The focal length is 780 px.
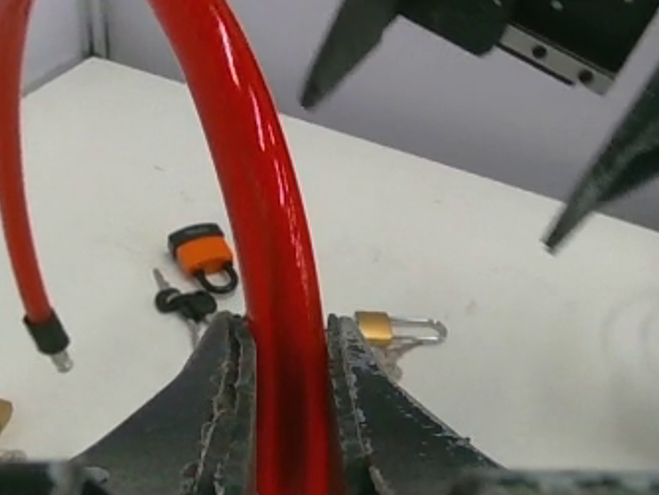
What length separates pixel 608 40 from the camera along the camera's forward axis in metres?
0.290

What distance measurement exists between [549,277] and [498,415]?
0.175 m

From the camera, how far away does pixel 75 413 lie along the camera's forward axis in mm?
523

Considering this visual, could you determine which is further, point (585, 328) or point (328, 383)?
point (585, 328)

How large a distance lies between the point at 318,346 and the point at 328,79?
0.522ft

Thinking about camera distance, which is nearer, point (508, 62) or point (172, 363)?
point (172, 363)

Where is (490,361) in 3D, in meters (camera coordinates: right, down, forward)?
(0.124, 0.089, 0.605)

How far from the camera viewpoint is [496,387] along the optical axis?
58.6 cm

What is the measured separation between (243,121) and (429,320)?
52.4 cm

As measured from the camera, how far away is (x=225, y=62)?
12.5 centimetres

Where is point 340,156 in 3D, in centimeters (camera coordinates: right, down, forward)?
(1.1, -9.5, 81.0)

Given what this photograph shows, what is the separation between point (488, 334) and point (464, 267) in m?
0.083

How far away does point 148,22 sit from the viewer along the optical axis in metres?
0.926

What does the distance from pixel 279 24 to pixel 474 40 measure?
1.929ft

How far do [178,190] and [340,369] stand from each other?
0.641 meters

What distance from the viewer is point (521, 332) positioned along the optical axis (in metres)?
0.635

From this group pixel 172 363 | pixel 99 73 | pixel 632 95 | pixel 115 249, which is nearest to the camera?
pixel 172 363

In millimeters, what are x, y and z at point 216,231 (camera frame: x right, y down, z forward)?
(-97, -13, 655)

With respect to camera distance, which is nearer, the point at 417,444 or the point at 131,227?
the point at 417,444

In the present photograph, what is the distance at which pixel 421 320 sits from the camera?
63.4 cm

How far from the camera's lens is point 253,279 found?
0.128 metres

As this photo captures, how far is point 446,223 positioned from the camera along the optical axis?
2.428 ft

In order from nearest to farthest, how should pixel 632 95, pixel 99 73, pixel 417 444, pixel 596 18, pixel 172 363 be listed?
pixel 417 444, pixel 596 18, pixel 172 363, pixel 632 95, pixel 99 73
